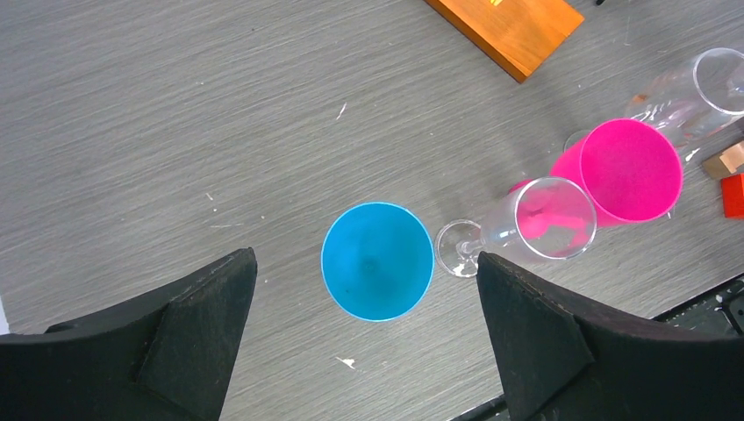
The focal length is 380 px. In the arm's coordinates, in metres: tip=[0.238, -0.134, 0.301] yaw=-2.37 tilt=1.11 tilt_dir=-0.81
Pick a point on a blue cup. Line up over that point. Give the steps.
Blue cup: at (378, 250)
Spot straight below the gripper: (357, 288)
Error right in the picture ≈ 0.021 m
Error up in the picture ≈ 0.036 m
Picture right, in the arm's axes = (cos(yaw), sin(yaw)) = (cos(-2.37), sin(-2.37)) = (-0.717, -0.697)
Picture up, in the arm's axes = (-sin(yaw), cos(yaw)) = (0.697, -0.717)
Move = error right × picture right + error up × picture up = 0.021 × (-0.717, -0.697) + 0.036 × (0.697, -0.717) = (0.010, -0.040) m
Goal = tip + move = (0.238, -0.134) + (0.010, -0.040) = (0.248, -0.174) m
Distance to move = √(0.010² + (-0.040)²) = 0.041 m
Lined up before the move (within 0.02 m)? 0.041 ≥ 0.02, so no
